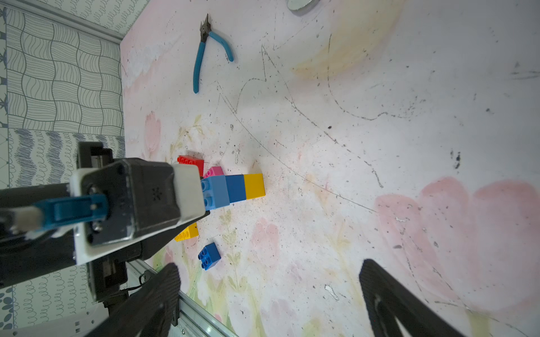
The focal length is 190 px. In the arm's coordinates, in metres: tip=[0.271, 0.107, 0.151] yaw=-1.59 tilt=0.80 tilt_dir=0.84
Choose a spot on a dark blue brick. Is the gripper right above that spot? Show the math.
Dark blue brick: at (236, 188)
Where the gripper would land: (347, 217)
Error right in the picture ≈ -0.114 m
Error up in the picture ≈ 0.026 m
Picture right, in the arm's axes = (cos(yaw), sin(yaw)) = (cos(-1.59), sin(-1.59)) = (-0.019, -1.000)
Picture up, in the arm's axes = (-sin(yaw), cos(yaw)) = (1.000, -0.019)
Move = error right × picture right + error up × picture up = -0.114 × (-0.019, -1.000) + 0.026 × (1.000, -0.019) = (0.028, 0.114) m
New position = tip + move = (0.271, 0.107) + (0.028, 0.114) = (0.299, 0.221) m
Length of the move = √(0.028² + 0.114²) = 0.117 m
Lined up (within 0.02 m)? 0.117 ≥ 0.02, so no
